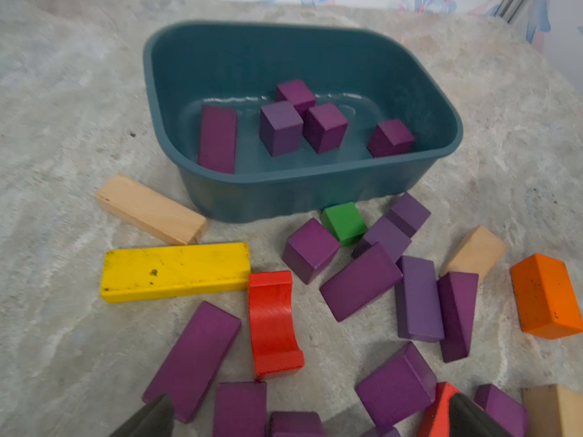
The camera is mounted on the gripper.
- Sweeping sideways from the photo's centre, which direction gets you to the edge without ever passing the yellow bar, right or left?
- right
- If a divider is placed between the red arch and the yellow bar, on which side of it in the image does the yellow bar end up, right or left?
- left
